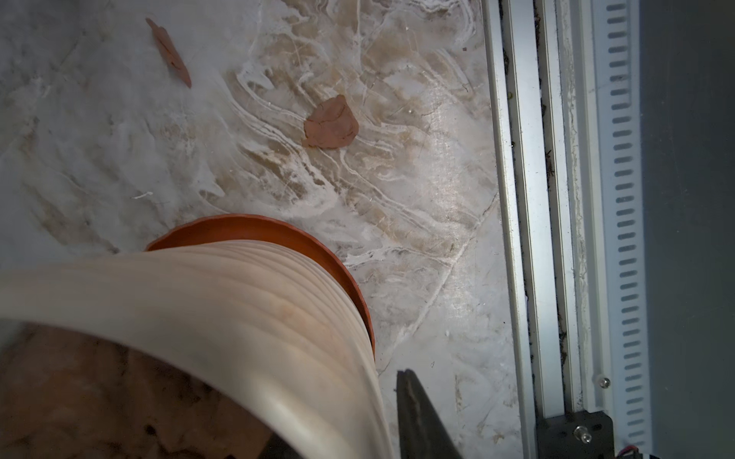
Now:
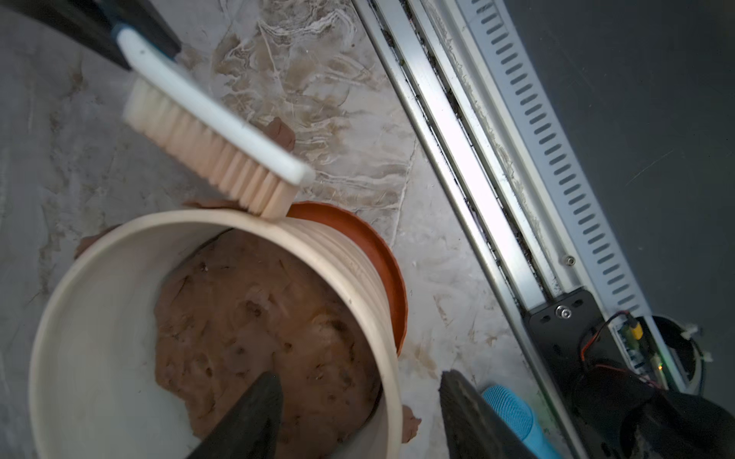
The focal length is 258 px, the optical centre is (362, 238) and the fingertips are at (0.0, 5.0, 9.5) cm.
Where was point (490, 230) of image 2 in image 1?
[537, 321]
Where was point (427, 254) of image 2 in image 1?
[464, 327]
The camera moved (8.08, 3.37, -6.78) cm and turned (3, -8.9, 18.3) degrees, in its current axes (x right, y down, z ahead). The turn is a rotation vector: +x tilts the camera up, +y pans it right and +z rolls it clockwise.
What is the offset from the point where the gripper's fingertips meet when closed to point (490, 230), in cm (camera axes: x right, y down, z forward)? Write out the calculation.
Same point in image 1: (537, 321)
Lens distortion: small
With the camera's turn undone = (537, 321) rotated by (-3, 8.9, -18.3) degrees = (629, 273)
Parallax in x = 629 - 490 = 139 px
Pixels from centre = 629 - 362 = 267 px
Depth = (focal length * move right - pixels from centre * move ahead) / parallax = (258 * 8.08 - 267 * (-6.78)) / 139 = (2084.64 - (-1810.26)) / 139 = 3894.9 / 139 = 28.0 cm
Right of the camera = (x - centre x) * depth / focal length = (490 - 362) * 28.0 / 258 = 13.9 cm
Down from the camera = (y - centre y) * depth / focal length = (230 - 238) * 28.0 / 258 = -0.9 cm
From the fingertips = (right, down, depth) - fingertips = (13.9, -0.9, 28.0) - (0.0, 5.0, 9.5) = (13.9, -5.9, 18.5) cm
Would closing now pinch that exact spot? no
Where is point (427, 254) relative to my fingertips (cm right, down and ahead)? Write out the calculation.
Same point in image 1: (464, 327)
Lens distortion: small
With the camera's turn undone = (464, 327) rotated by (-3, 8.9, -18.3) degrees = (544, 303)
Parallax in x = 544 - 427 = 117 px
Pixels from centre = 544 - 362 = 182 px
Depth = (focal length * move right - pixels from centre * move ahead) / parallax = (258 * 8.08 - 182 * (-6.78)) / 117 = (2084.64 - (-1233.96)) / 117 = 3318.6 / 117 = 28.4 cm
Right of the camera ~ 7.0 cm
Down from the camera ~ 1.6 cm
From the fingertips = (right, down, depth) - fingertips = (7.0, 1.6, 28.4) - (0.0, 5.0, 9.5) = (7.0, -3.4, 18.9) cm
Would closing now pinch that exact spot? no
